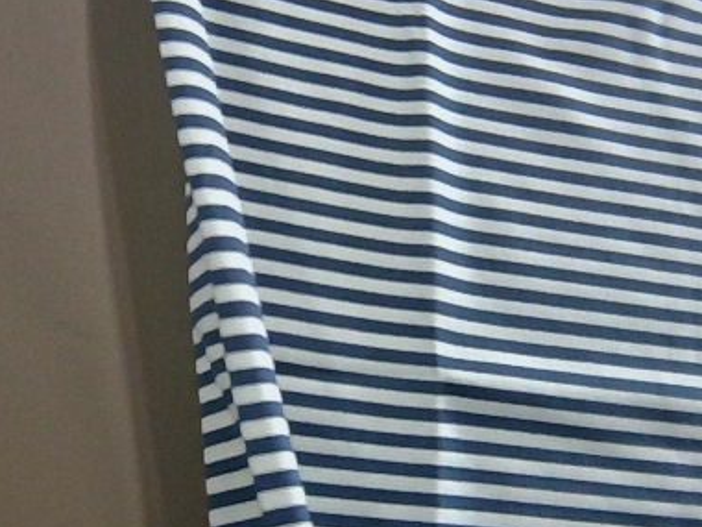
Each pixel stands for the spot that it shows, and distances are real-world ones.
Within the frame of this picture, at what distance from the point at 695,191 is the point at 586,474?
81mm

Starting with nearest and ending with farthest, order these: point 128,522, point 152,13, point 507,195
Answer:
1. point 128,522
2. point 152,13
3. point 507,195

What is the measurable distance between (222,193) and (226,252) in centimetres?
1.3

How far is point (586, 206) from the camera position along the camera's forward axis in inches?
8.75

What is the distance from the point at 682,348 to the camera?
22.2cm

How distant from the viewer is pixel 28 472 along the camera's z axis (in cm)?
16.7

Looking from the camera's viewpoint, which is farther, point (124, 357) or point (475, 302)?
point (475, 302)

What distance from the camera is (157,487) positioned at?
6.86 inches

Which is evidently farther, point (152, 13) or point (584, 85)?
point (584, 85)

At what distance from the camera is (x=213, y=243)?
6.87 inches

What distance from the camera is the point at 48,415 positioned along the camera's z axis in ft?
0.56

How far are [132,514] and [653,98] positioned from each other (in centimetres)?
16.8

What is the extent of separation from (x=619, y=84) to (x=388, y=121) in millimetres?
67

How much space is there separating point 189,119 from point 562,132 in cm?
9.7

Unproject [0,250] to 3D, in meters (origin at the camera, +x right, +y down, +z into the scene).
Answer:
(-0.073, -0.003, 0.174)

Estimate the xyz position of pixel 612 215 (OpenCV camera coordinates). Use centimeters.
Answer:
(6.5, -1.2, 22.4)

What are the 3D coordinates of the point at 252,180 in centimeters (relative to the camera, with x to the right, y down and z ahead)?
(-2.2, -1.9, 19.4)

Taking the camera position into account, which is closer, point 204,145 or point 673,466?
point 204,145

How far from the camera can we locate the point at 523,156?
0.720ft

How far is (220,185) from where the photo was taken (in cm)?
17.9

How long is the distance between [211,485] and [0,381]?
48 mm

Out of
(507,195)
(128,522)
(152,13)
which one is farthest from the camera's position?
(507,195)

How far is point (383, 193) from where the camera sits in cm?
20.4
